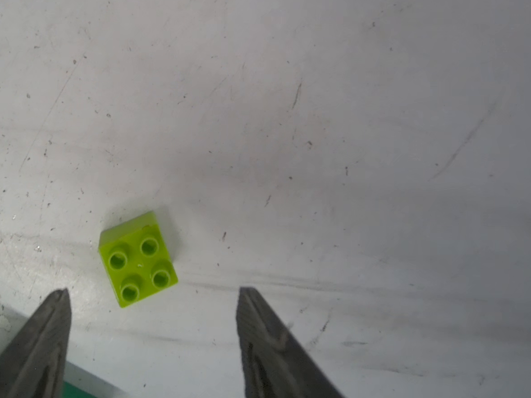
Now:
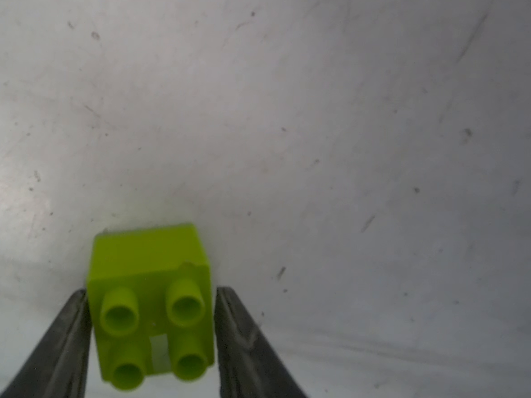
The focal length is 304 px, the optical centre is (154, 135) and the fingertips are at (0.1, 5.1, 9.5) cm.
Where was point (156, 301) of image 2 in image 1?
[135, 248]
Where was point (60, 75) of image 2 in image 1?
[92, 136]
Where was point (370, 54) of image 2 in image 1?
[247, 109]
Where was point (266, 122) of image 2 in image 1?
[200, 149]
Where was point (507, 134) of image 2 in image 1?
[332, 142]
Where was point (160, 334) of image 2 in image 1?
[139, 265]
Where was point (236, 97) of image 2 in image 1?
[182, 137]
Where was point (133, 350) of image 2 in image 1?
[129, 279]
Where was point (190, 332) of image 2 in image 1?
[154, 260]
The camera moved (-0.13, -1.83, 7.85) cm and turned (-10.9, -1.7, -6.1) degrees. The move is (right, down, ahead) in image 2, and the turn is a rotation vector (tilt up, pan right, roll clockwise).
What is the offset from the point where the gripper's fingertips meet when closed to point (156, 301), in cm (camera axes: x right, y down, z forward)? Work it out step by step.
Same point in image 1: (135, 248)
Lens distortion: small
Corrected for the turn = (135, 248) rotated by (10.9, 1.7, 6.1) degrees = (136, 184)
Shift in y = 184 − 301 = -117 px
Pixels from centre = 184 − 135 = 49 px
Depth = (focal length × move down − pixels from centre × move ahead) ÷ shift = (304 × (-1.83) − 49 × 7.85) ÷ (-117) = (-556.32 − 384.65) ÷ (-117) = -940.97 ÷ (-117) = 8.0 cm
Right of the camera ≈ 0.1 cm
Down from the camera ≈ 4.1 cm
Offset = (right, down, depth) − fingertips = (0.1, 4.1, 8.0) − (0.1, 5.1, 9.5) = (0.0, -1.0, -1.5) cm
Between the fingers? maybe
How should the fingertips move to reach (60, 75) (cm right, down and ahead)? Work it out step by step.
Same point in image 1: (92, 136)
Lens distortion: small
Corrected for the turn = (92, 136) rotated by (10.9, 1.7, 6.1) degrees = (104, 71)
Shift in x = 104 − 60 = 44 px
Pixels from centre = 104 − 154 = -50 px
Depth = (focal length × move right − pixels from centre × move ahead) ÷ shift = (304 × (-0.13) − (-50) × 7.85) ÷ 44 = (-39.52 − (-392.5)) ÷ 44 = 352.98 ÷ 44 = 8.0 cm
Right of the camera = (x − centre x) × depth ÷ focal length = (60 − 154) × 8.0 ÷ 304 = -2.5 cm
Down from the camera = (y − centre y) × depth ÷ focal length = (75 − 135) × 8.0 ÷ 304 = -1.6 cm
Offset = (right, down, depth) − fingertips = (-2.5, -1.6, 8.0) − (0.1, 5.1, 9.5) = (-2.6, -6.7, -1.5) cm
Between the fingers? no
